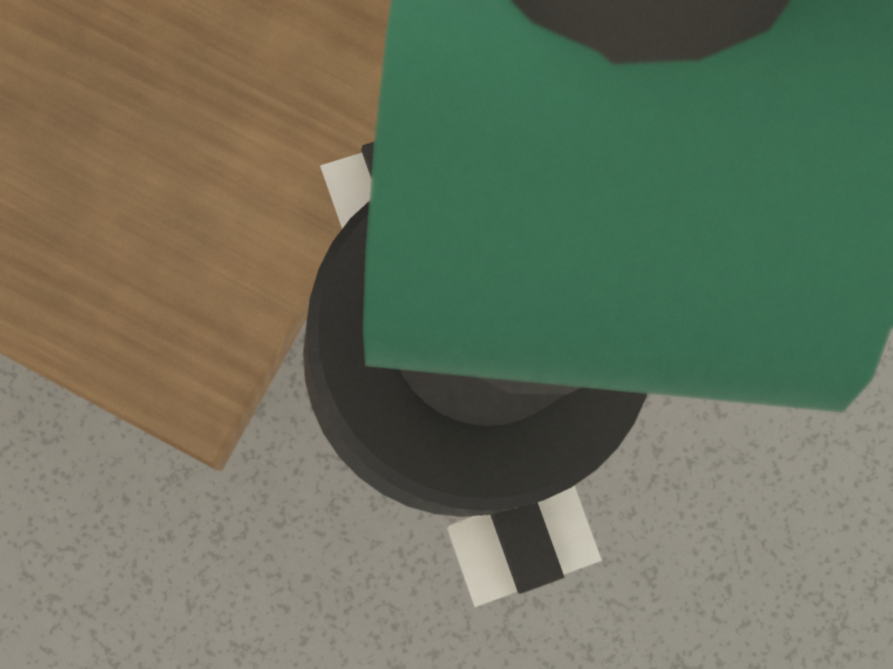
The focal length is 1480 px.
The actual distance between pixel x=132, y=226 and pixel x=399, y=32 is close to 52.5 cm.
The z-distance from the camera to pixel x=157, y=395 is 68.0 cm.
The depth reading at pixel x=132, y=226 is 69.0 cm.
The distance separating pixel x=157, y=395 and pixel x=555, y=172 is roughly 52.0 cm.
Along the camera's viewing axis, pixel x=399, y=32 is 18.4 cm out.
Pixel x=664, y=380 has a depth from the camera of 20.3 cm.
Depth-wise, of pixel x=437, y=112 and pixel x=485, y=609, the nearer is pixel x=437, y=112.
